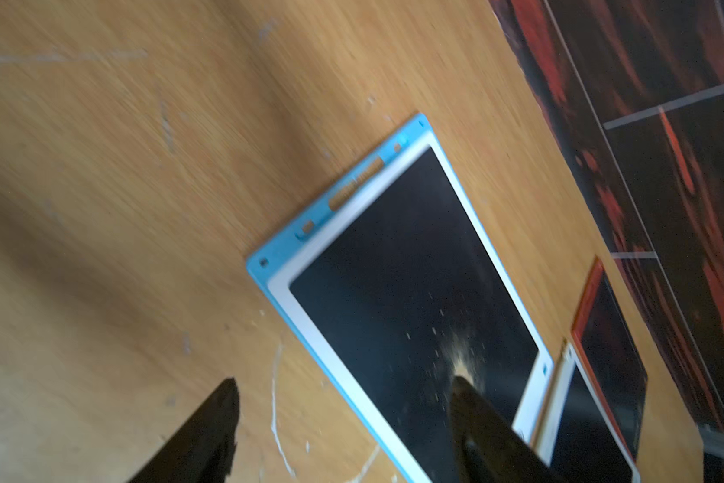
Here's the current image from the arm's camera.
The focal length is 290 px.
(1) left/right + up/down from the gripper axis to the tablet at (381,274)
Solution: right: 3.1 centimetres, down: 3.5 centimetres
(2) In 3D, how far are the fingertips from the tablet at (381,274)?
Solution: roughly 11.9 centimetres
